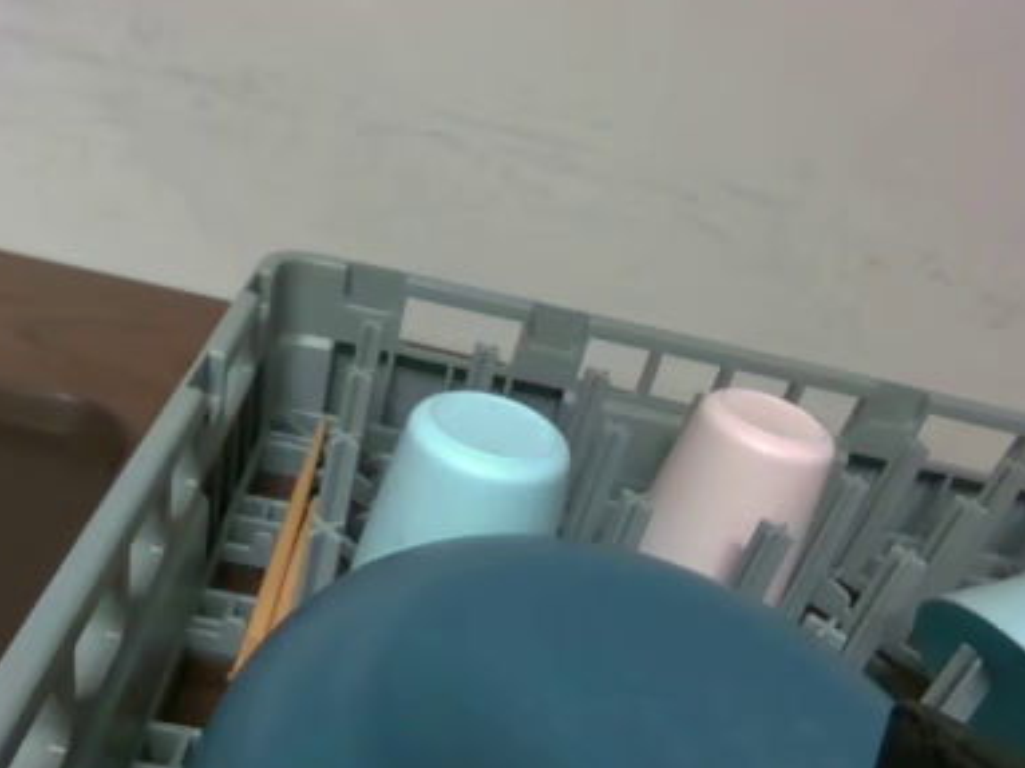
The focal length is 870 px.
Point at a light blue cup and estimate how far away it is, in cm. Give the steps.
Position in the image: (475, 483)
Edge pixels: (381, 482), (569, 452)
Size in pixels = √((569 − 381)² + (482 − 452)²) = 190 px
Physical size ≈ 6.5 cm
Distance = focal length × physical size / size in pixels = 870 × 6.5 / 190 = 29.8 cm
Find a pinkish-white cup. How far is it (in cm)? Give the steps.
Position in the image: (742, 477)
Edge pixels: (670, 457), (811, 516)
Size in pixels = √((811 − 670)² + (516 − 457)²) = 153 px
Physical size ≈ 5.9 cm
Distance = focal length × physical size / size in pixels = 870 × 5.9 / 153 = 33.5 cm
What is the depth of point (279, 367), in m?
0.44
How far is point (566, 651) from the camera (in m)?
0.20
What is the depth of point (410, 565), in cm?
21.2
